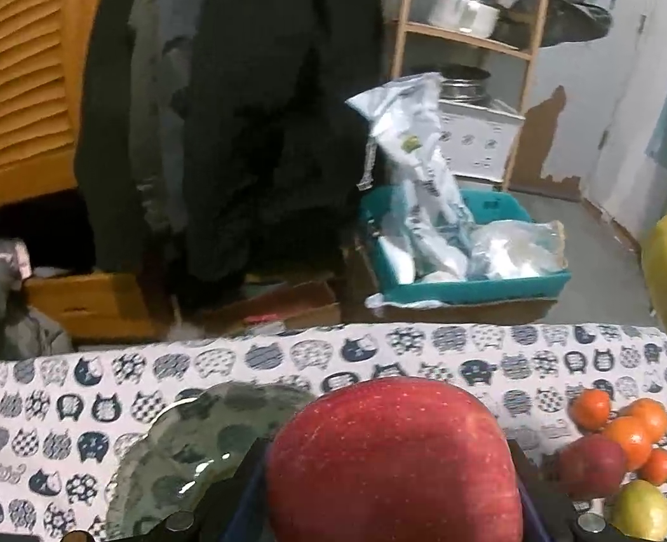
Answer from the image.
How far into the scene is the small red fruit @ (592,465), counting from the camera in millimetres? around 265 mm
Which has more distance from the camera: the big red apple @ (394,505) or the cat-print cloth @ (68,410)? the cat-print cloth
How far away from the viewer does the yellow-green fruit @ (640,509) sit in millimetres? around 226 mm
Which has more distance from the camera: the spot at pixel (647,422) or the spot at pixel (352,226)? the spot at pixel (352,226)
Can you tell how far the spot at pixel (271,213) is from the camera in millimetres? around 649 mm
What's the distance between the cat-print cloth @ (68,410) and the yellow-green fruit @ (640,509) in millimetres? around 598 mm
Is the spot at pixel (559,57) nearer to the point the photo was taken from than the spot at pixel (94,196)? no
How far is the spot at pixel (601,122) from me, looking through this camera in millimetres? around 1482 mm
